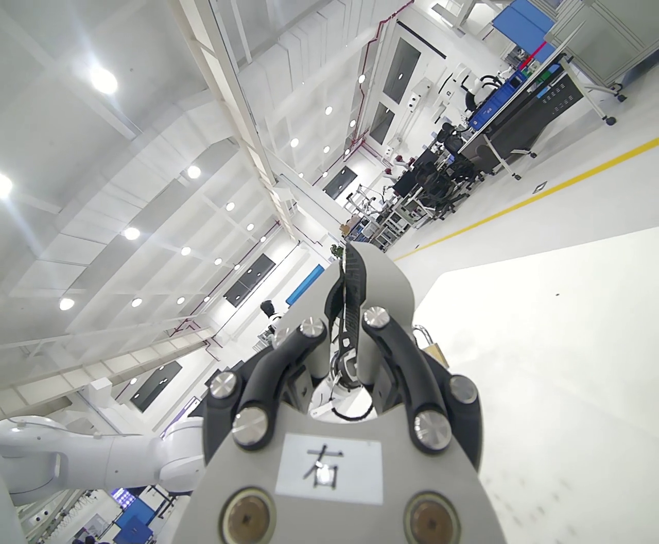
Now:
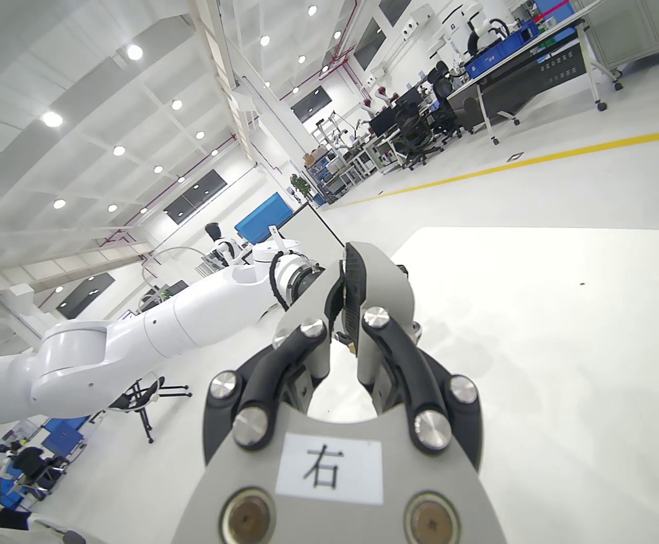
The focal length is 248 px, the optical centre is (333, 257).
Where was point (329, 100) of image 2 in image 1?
[355, 175]
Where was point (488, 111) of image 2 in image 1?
[501, 153]
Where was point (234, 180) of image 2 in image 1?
[281, 259]
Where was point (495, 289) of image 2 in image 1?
[494, 312]
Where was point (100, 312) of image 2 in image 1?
[169, 401]
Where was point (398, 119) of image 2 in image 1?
[418, 178]
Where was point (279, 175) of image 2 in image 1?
[320, 248]
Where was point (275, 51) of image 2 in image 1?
[304, 148]
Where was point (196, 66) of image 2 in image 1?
[243, 173]
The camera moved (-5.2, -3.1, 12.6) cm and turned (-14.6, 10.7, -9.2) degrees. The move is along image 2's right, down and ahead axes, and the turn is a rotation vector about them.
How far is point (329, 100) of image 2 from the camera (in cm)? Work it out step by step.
Match in image 1: (355, 175)
Lens distortion: small
With the camera's turn undone = (355, 175) rotated by (14.6, -10.7, 9.2) degrees = (328, 99)
Shift in x = 328 - 329 = -1 px, too small to triangulate
Depth by eye ≈ 662.2 cm
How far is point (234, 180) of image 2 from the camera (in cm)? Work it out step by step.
Match in image 1: (281, 259)
Lens distortion: small
With the camera's turn undone = (281, 259) rotated by (14.6, -10.7, 9.2) degrees = (233, 179)
Shift in x = 233 - 234 = -1 px, too small to triangulate
Depth by eye ≈ 661.4 cm
